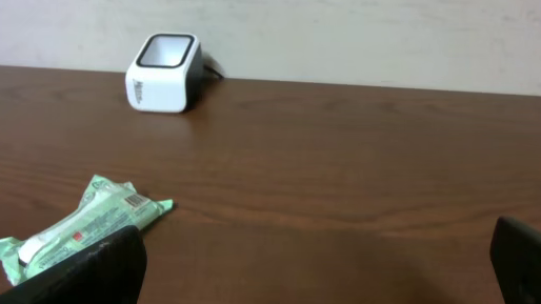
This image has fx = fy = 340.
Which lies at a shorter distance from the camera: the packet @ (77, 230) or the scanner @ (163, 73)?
The packet is closer to the camera.
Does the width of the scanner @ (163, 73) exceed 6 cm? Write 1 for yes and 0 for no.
1
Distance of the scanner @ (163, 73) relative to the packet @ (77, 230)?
approx 260 mm
